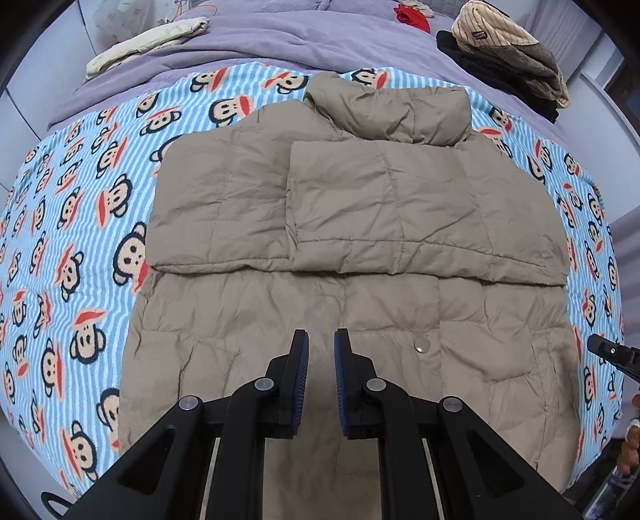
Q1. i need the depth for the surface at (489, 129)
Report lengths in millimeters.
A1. 310

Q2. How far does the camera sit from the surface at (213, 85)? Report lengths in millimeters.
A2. 309

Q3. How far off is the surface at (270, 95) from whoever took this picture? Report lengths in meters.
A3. 0.310

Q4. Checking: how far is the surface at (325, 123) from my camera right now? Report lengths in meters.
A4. 0.252

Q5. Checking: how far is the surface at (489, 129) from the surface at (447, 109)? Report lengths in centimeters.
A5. 15.9

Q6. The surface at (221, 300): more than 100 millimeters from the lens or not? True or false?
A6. true

